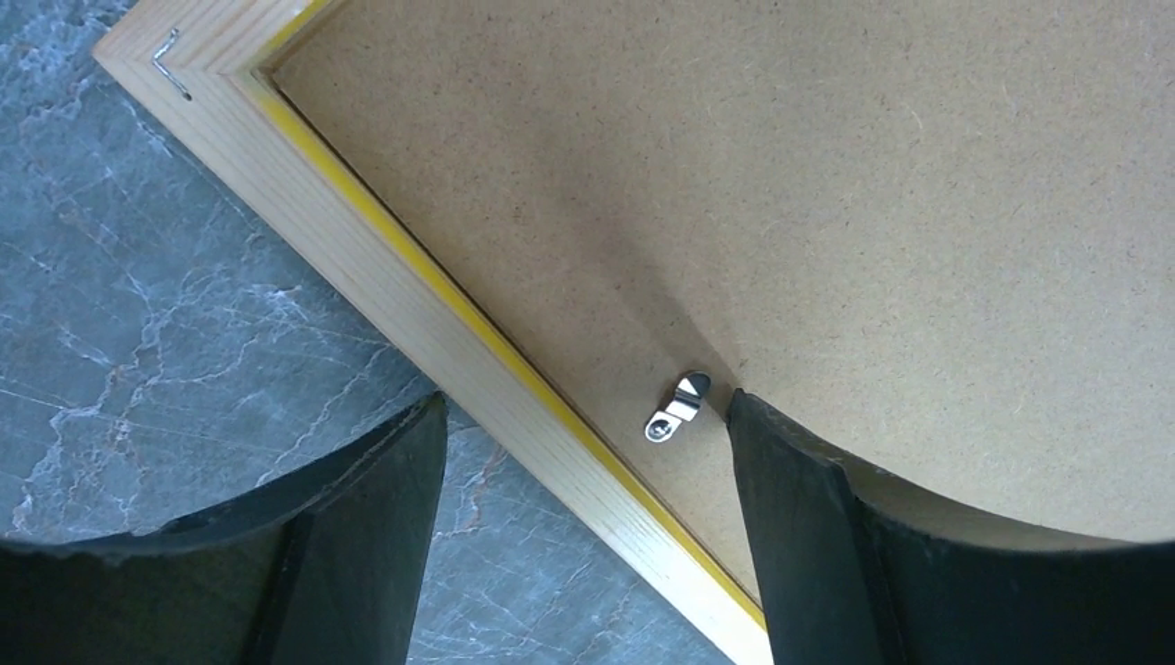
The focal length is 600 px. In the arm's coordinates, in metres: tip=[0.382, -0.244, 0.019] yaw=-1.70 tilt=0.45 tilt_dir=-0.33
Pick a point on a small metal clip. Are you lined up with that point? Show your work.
Small metal clip: at (679, 412)
Going straight down, the gripper lands at: (588, 405)
Offset right in the picture: about 0.024 m
Offset up in the picture: about -0.003 m
Picture right, in the arm's axes = (cos(yaw), sin(yaw)) = (cos(-1.70), sin(-1.70)) = (-0.129, -0.992)
Picture up, in the arm's axes = (-sin(yaw), cos(yaw)) = (0.992, -0.129)
Move = offset right * picture right + offset up * picture up = 0.024 * (-0.129, -0.992) + (-0.003) * (0.992, -0.129) = (-0.006, -0.023) m
Goal = tip + move = (0.382, -0.244) + (-0.006, -0.023) = (0.376, -0.267) m
Length of the move = sqrt((-0.006)^2 + (-0.023)^2) = 0.024 m
Lined up (within 0.02 m)? 0.024 >= 0.02, so no
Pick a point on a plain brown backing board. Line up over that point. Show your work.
Plain brown backing board: at (822, 200)
Going straight down, the gripper lands at: (588, 405)
Offset right in the picture: about 0.052 m
Offset up in the picture: about 0.051 m
Picture right, in the arm's axes = (cos(yaw), sin(yaw)) = (cos(-1.70), sin(-1.70)) = (-0.129, -0.992)
Picture up, in the arm's axes = (-sin(yaw), cos(yaw)) = (0.992, -0.129)
Move = offset right * picture right + offset up * picture up = 0.052 * (-0.129, -0.992) + 0.051 * (0.992, -0.129) = (0.044, -0.058) m
Goal = tip + move = (0.382, -0.244) + (0.044, -0.058) = (0.426, -0.302) m
Length of the move = sqrt(0.044^2 + (-0.058)^2) = 0.073 m
Lined up already (within 0.02 m)? 0.073 >= 0.02, so no
